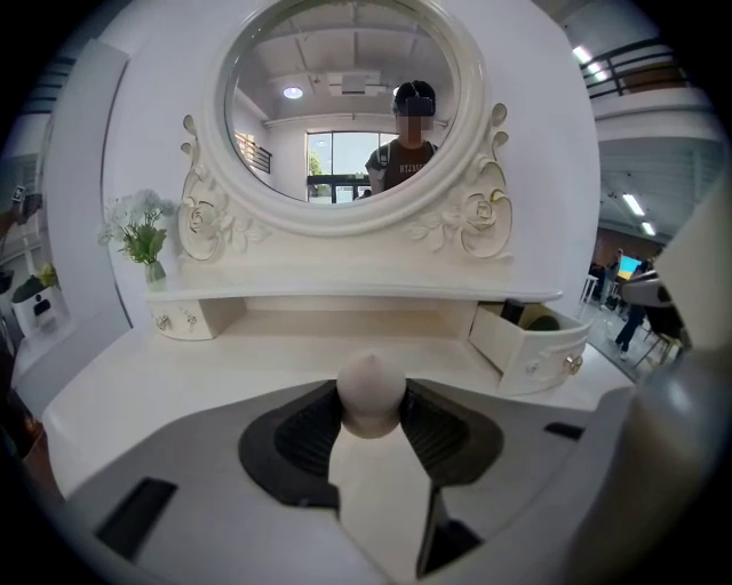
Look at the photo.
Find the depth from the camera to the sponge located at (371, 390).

79 millimetres.

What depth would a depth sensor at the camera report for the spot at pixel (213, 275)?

244 millimetres.

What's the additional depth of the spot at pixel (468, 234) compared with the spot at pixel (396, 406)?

191 millimetres.

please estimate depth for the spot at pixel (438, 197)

249 millimetres.

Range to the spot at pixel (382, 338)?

247 millimetres.

